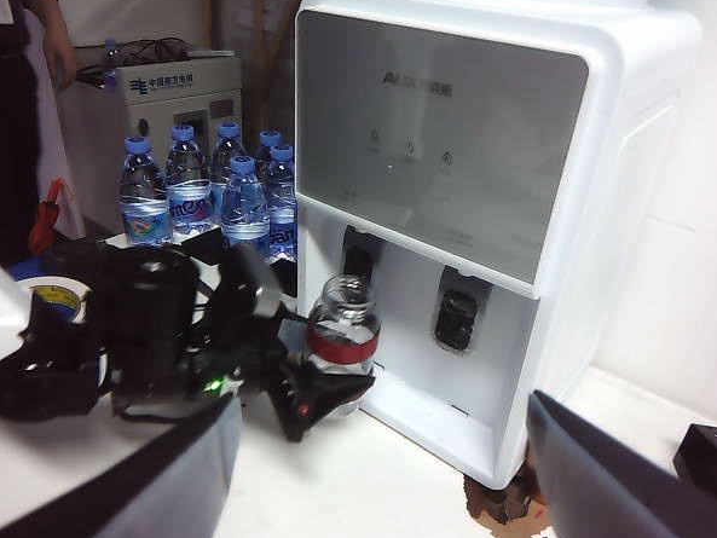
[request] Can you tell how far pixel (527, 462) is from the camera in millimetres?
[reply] 515 millimeters
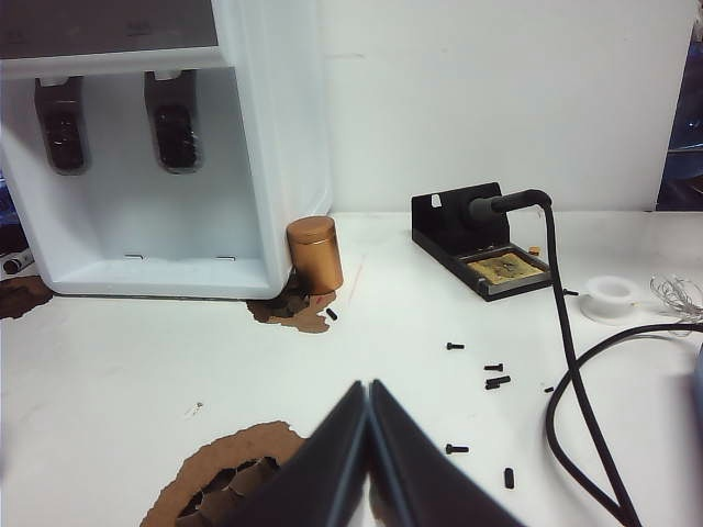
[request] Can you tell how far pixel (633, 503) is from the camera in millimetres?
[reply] 279 millimeters
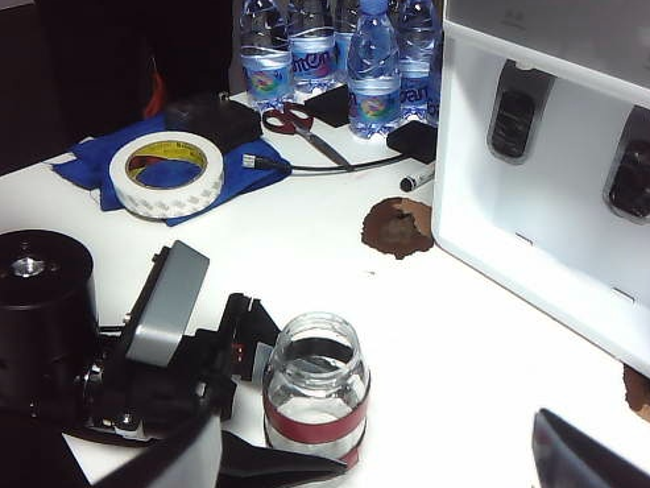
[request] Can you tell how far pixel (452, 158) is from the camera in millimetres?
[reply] 547 millimeters
